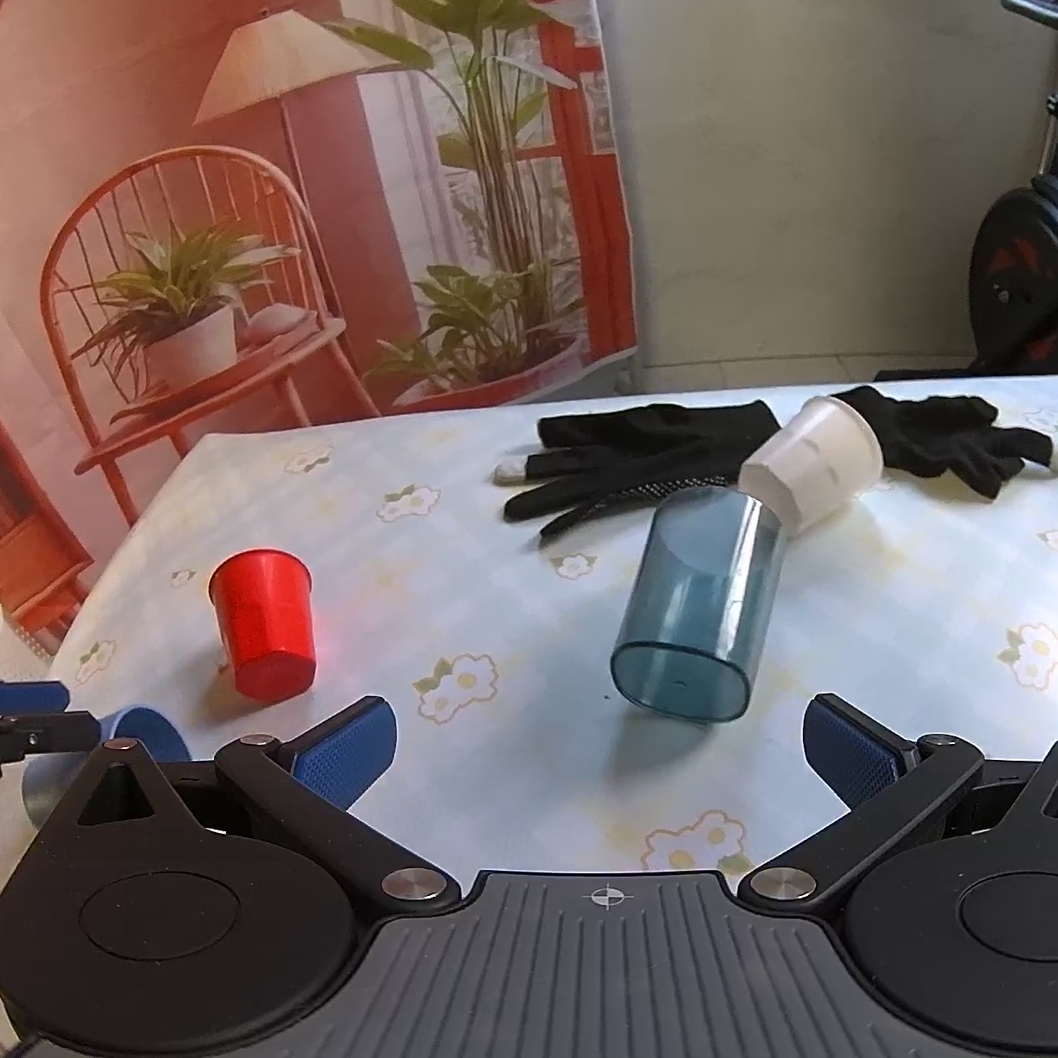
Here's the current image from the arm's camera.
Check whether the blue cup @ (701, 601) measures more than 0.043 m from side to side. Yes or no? yes
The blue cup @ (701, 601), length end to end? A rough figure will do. 0.11 m
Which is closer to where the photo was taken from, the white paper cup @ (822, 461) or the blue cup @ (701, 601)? the blue cup
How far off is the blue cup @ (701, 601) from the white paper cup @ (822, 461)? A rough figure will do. 0.13 m
